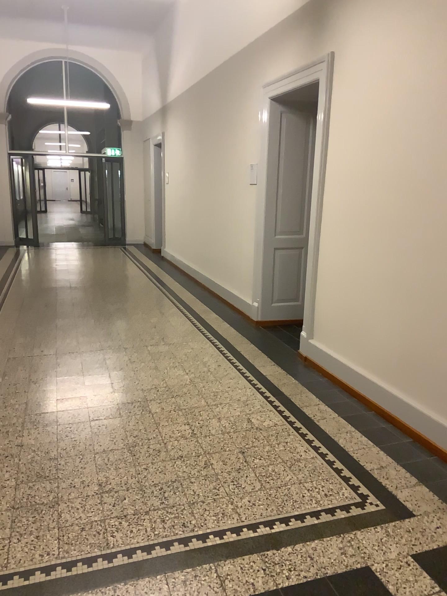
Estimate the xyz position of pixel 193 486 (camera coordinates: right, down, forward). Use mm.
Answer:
(-150, 997, 2527)

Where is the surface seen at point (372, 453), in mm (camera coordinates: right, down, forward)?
(865, 937, 2852)

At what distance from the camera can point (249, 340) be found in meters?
4.95

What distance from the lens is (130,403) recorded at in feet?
11.3

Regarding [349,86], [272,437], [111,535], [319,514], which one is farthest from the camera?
[349,86]

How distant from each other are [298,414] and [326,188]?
1768 millimetres

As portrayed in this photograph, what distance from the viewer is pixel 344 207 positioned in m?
3.76

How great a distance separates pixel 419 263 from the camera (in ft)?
9.82

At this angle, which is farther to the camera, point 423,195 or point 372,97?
point 372,97

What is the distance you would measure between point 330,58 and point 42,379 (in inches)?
132

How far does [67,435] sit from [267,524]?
4.53ft

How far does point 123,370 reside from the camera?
4.04 m

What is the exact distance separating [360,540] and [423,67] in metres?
2.56

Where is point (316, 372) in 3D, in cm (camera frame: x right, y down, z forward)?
(78, 67, 412)

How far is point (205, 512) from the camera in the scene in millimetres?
2328

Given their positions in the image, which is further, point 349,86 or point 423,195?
point 349,86

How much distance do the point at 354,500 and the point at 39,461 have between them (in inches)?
66.3

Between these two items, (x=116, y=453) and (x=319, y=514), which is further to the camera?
(x=116, y=453)

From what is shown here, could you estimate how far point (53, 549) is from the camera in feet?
6.83

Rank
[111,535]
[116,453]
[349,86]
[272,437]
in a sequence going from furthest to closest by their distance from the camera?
[349,86]
[272,437]
[116,453]
[111,535]

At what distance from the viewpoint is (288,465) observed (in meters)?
2.73

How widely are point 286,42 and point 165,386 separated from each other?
3258 mm

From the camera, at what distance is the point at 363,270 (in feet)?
11.6
